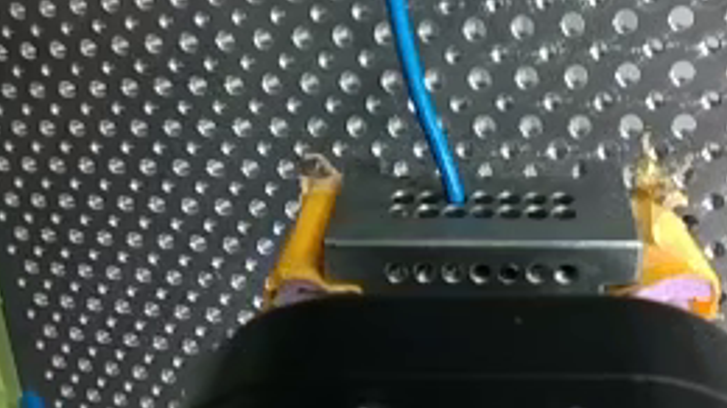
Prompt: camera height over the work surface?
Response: 306 millimetres

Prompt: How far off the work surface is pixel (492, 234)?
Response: 212 millimetres

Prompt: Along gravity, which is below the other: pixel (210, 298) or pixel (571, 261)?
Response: pixel (210, 298)

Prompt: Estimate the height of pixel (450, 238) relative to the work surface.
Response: 214 millimetres

